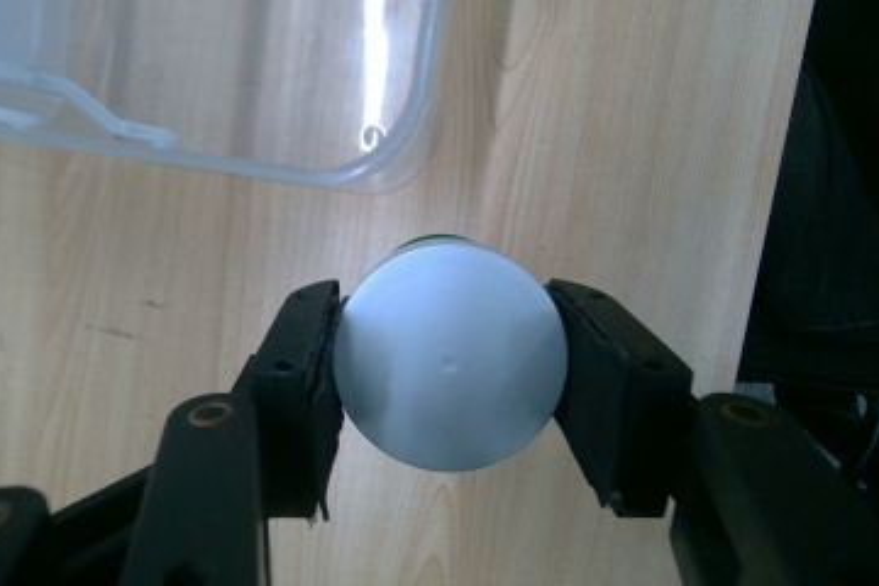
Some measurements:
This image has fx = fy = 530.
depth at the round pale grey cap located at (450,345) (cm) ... 9
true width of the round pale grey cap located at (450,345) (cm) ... 4
